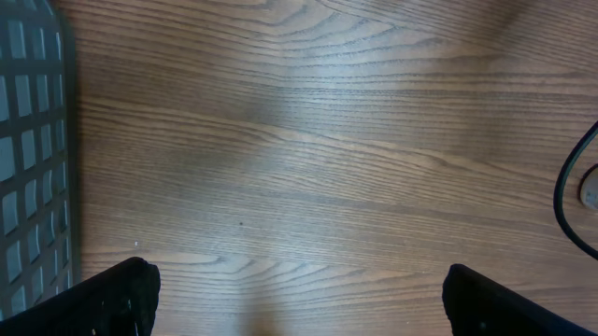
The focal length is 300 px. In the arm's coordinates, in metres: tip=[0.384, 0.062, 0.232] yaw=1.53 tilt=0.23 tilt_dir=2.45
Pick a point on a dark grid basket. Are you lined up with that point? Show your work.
Dark grid basket: at (40, 269)
Where the gripper would land: (267, 140)
Gap right in the picture ~ -0.183 m
Gap up in the picture ~ -0.085 m
Picture right, in the arm's axes = (cos(yaw), sin(yaw)) = (cos(1.53), sin(1.53)) = (0.041, 0.999)
Picture up, in the arm's axes = (-sin(yaw), cos(yaw)) = (-0.999, 0.041)
Move = gap right * picture right + gap up * picture up = -0.183 * (0.041, 0.999) + (-0.085) * (-0.999, 0.041) = (0.077, -0.186) m
Goal = tip + move = (0.384, 0.062) + (0.077, -0.186) = (0.461, -0.124) m
Distance to move = sqrt(0.077**2 + (-0.186)**2) = 0.201 m
Lined up (within 0.02 m)? 0.201 >= 0.02, so no
